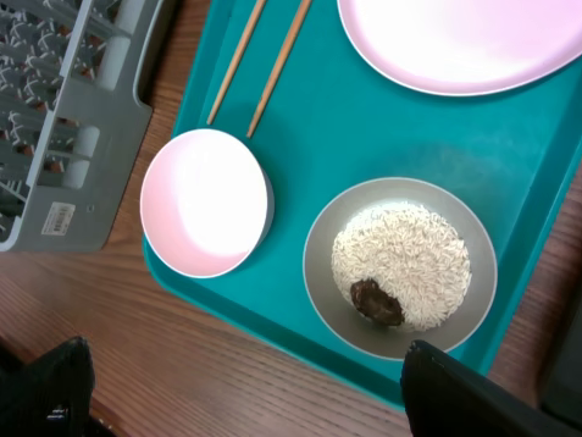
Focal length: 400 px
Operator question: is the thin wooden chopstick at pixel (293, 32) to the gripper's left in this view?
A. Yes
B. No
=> B
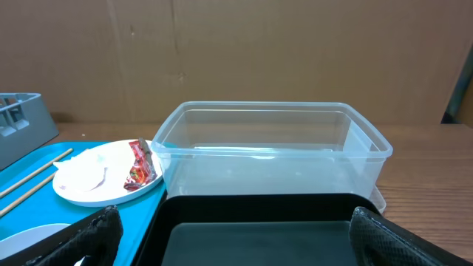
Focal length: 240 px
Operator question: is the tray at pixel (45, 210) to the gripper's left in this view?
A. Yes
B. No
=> A
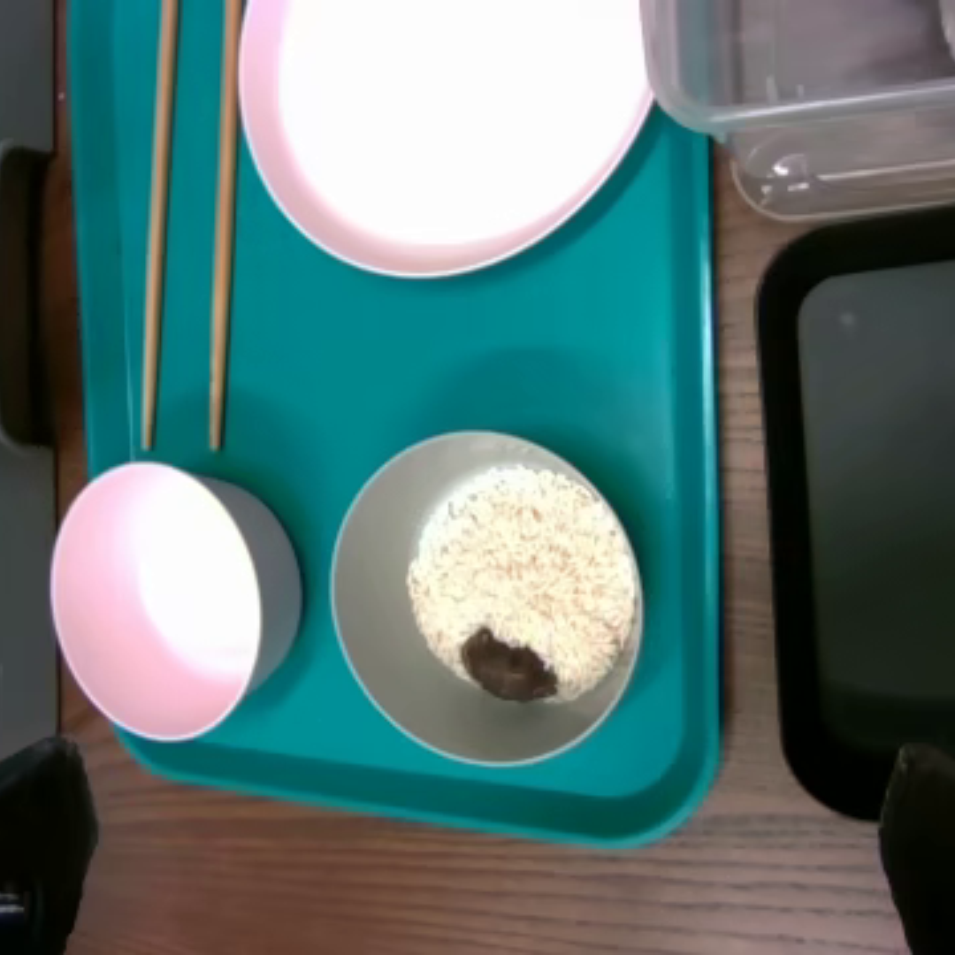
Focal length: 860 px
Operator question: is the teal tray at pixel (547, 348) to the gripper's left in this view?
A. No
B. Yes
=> A
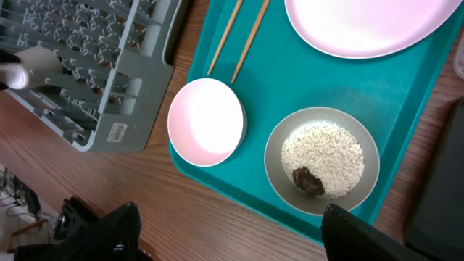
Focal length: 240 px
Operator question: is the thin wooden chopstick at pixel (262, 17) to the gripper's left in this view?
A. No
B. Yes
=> A
